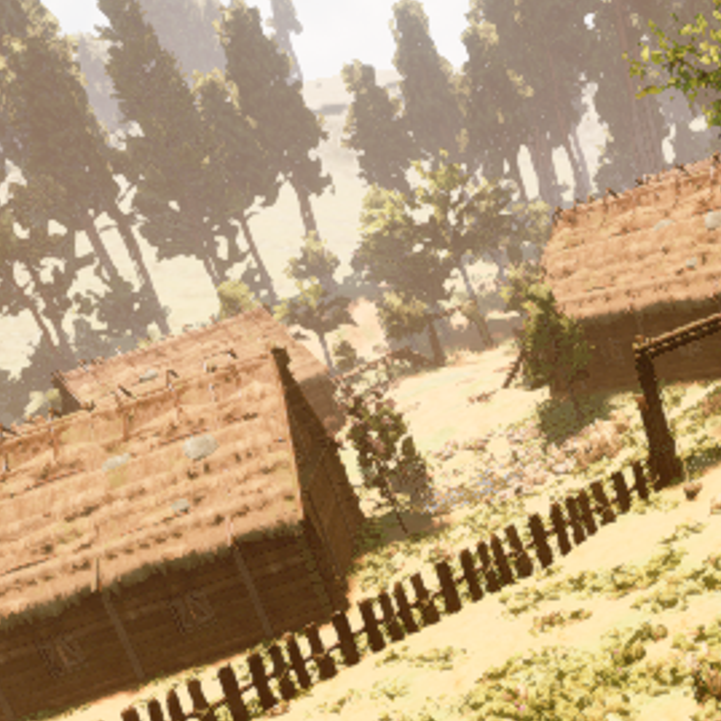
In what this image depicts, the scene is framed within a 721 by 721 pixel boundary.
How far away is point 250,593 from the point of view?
2597 cm

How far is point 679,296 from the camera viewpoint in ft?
106

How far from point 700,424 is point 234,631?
15.4 m

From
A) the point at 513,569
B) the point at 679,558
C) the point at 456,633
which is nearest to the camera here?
the point at 679,558

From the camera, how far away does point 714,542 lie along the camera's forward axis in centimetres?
1628

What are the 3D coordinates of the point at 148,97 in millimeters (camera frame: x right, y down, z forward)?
(-18591, -23988, 86301)

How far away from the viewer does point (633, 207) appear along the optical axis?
121ft

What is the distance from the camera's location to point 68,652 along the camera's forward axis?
26.9m

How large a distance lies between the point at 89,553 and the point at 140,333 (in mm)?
59303

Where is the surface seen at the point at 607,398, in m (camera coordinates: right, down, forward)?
(10.99, 1.72, 36.40)

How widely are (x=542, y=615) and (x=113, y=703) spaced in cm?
1455

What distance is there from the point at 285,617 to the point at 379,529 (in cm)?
689

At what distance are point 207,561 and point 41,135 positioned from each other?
67.9 meters

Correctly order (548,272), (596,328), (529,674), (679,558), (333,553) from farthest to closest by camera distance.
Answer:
(548,272)
(596,328)
(333,553)
(679,558)
(529,674)

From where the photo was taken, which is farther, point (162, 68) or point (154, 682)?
point (162, 68)

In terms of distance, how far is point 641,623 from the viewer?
558 inches

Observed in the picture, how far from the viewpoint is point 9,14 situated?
86.7 metres

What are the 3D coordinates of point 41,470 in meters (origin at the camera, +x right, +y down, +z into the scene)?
(-9.63, 3.59, 28.87)

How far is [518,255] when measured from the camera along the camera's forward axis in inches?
2717

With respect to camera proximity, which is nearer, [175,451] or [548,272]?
[175,451]

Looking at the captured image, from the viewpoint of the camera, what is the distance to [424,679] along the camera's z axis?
15753mm

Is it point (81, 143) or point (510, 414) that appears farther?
point (81, 143)

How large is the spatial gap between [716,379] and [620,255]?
23.5 feet
